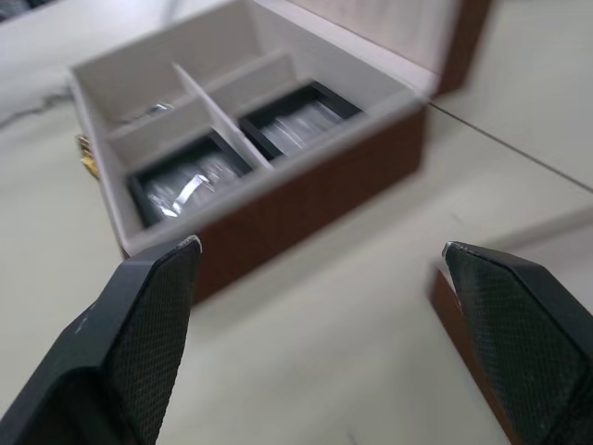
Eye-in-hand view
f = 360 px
the spot at (x=139, y=311) camera range - 2.5 inches
proximity winner the spot at (x=452, y=120) vs the spot at (x=50, y=116) - the spot at (x=452, y=120)
front-most of the spot at (x=529, y=239), the spot at (x=554, y=346) - the spot at (x=554, y=346)
which farther the spot at (x=368, y=161) or the spot at (x=450, y=139) - the spot at (x=450, y=139)
spatial distance the spot at (x=450, y=139) to the spot at (x=554, y=346) - 7.9 inches
the spot at (x=139, y=311) ↔ the spot at (x=368, y=161) distance - 6.1 inches
